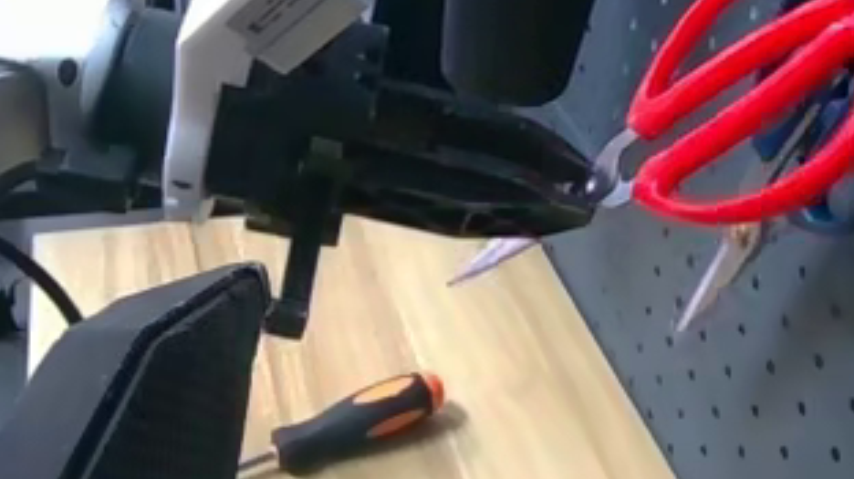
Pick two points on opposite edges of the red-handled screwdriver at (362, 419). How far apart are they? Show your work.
Actual span ~ 8.8 cm
Edge pixels: (271, 462), (442, 383)
Apparent span = sqrt((442 - 271)**2 + (462 - 383)**2) = 188 px
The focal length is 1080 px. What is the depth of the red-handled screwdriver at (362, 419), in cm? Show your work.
Distance from the camera = focal length * actual span / apparent span = 1080 * 8.8 / 188 = 50.6 cm
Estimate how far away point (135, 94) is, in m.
0.28
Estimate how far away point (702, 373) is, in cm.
48.2
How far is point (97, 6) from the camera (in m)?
0.28
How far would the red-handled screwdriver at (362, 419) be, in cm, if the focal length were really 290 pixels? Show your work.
Distance from the camera = focal length * actual span / apparent span = 290 * 8.8 / 188 = 13.6 cm
